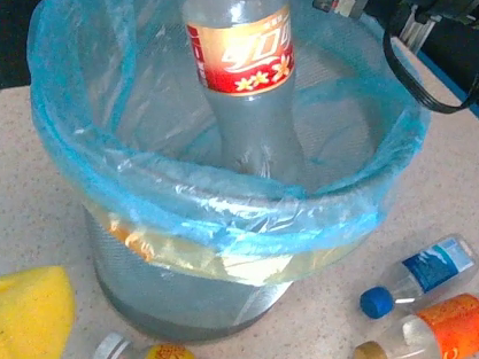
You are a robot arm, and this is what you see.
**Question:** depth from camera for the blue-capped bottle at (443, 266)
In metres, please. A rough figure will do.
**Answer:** 0.51m.

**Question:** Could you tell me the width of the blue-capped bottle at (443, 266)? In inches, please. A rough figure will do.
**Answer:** 2in.

